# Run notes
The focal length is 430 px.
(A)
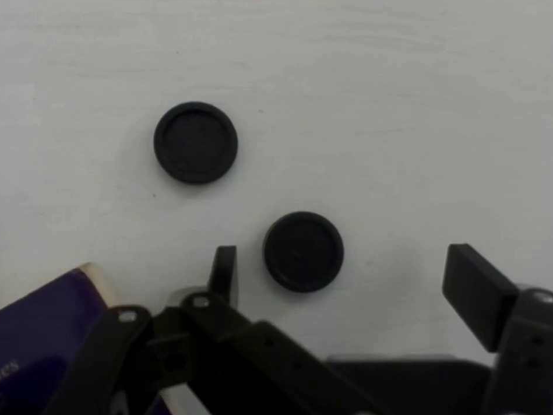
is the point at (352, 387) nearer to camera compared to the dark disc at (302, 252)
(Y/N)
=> Y
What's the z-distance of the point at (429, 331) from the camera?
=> Looking through the camera, the point at (429, 331) is about 0.176 metres away.
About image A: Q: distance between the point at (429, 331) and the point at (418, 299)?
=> The distance from the point at (429, 331) to the point at (418, 299) is 0.014 metres.
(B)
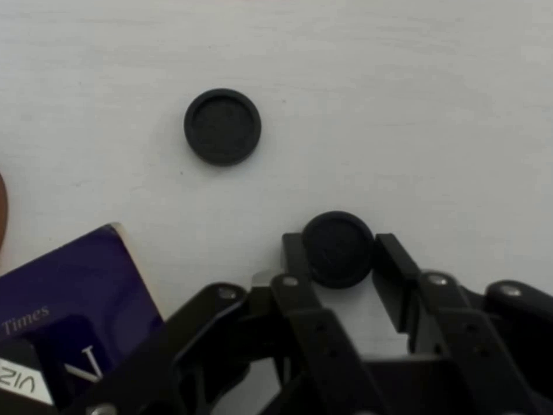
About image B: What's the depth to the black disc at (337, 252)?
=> The depth of the black disc at (337, 252) is 0.169 metres.
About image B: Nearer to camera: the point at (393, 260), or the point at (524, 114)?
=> Between the point at (393, 260) and the point at (524, 114), the one that comes first in depth is the point at (393, 260).
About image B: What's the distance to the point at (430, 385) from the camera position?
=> The distance between the lens and the point at (430, 385) is 0.089 metres.
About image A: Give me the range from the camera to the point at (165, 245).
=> The point at (165, 245) is at a depth of 0.162 metres.
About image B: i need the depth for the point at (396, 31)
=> The point at (396, 31) is at a depth of 0.193 metres.
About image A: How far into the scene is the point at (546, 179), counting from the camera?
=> In camera coordinates, the point at (546, 179) has a depth of 0.186 metres.
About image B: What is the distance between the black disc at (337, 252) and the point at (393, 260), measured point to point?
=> distance from the black disc at (337, 252) to the point at (393, 260) is roughly 0.029 metres
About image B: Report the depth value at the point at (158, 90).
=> The point at (158, 90) sits 0.177 metres from the camera.
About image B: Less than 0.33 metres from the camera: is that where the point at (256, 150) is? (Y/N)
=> Y
